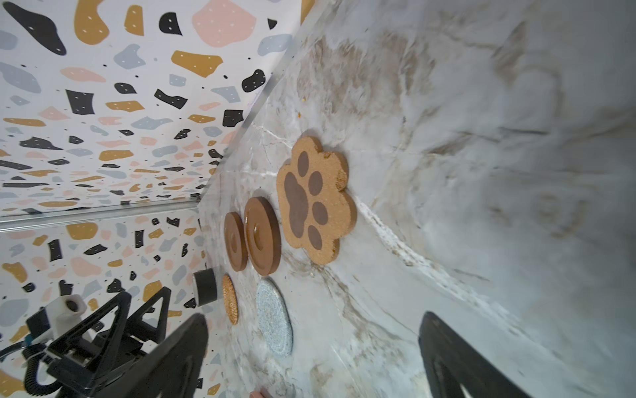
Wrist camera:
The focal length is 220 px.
How far would the fingers have to move in a straight line to touch the paw coaster at [319, 213] (cm)?
Answer:
Around 12.2 cm
